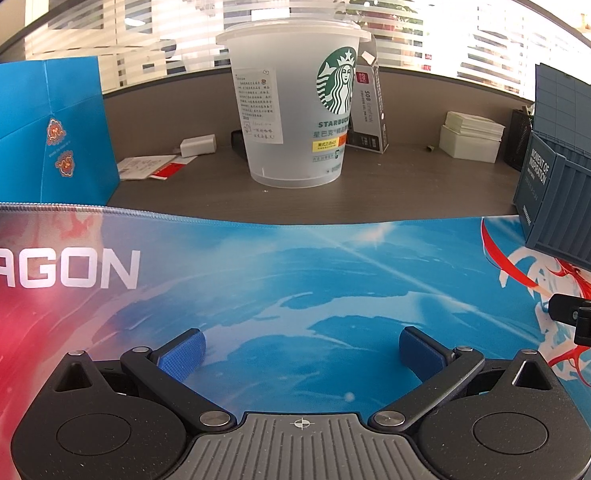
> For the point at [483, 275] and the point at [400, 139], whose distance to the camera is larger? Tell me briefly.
The point at [400, 139] lies farther out.
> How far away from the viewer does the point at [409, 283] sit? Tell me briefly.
The camera is 19.5 cm from the point at [409, 283].
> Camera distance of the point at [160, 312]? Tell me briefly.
The point at [160, 312] sits about 17.6 cm away.
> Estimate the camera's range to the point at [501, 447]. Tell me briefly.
The camera is 3.8 cm from the point at [501, 447].
